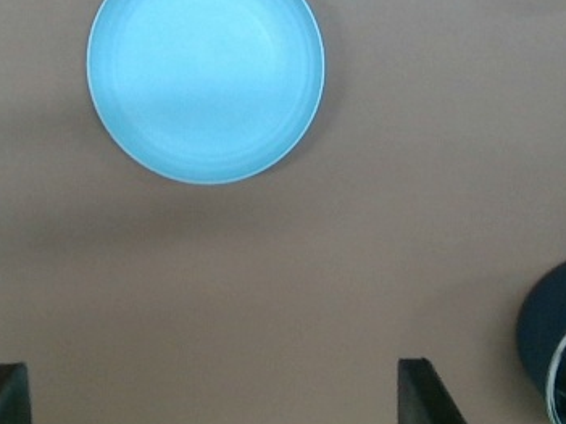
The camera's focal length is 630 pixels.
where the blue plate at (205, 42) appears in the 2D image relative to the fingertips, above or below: above
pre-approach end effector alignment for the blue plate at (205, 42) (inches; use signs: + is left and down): 1.2, -3.9
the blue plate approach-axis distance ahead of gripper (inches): 15.1
